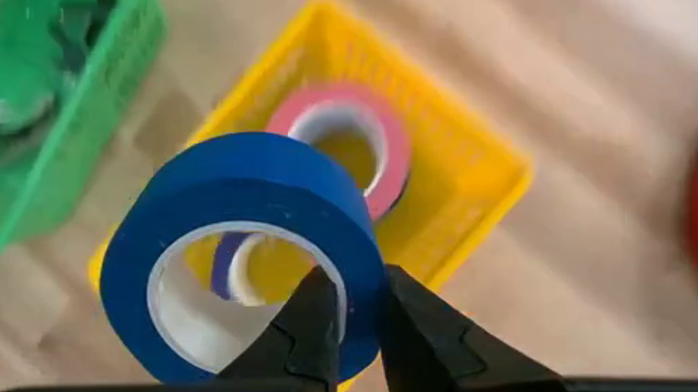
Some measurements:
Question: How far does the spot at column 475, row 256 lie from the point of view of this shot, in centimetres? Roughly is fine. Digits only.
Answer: 23

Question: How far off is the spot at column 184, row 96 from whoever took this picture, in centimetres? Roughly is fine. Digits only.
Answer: 24

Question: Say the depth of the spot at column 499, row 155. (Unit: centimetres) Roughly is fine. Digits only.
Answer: 18

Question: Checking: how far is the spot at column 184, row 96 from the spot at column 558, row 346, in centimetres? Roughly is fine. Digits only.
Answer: 23

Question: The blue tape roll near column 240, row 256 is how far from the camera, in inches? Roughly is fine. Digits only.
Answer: 8

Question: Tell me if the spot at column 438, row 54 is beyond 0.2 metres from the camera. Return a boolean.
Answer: True

